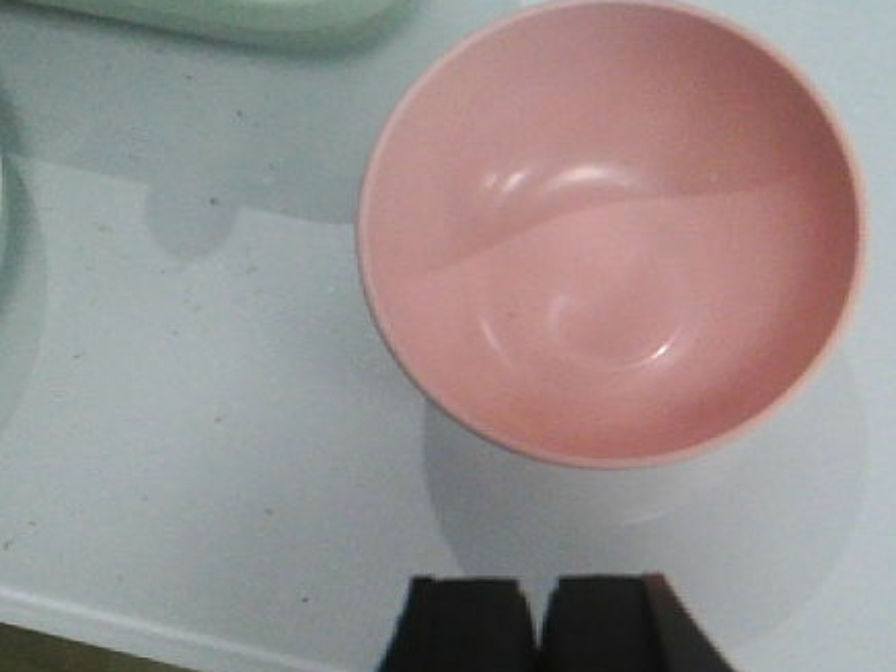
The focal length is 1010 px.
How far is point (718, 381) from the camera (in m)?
0.29
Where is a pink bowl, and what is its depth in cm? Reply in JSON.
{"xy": [611, 220], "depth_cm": 31.9}
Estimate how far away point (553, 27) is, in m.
0.29
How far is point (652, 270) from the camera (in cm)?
31.6
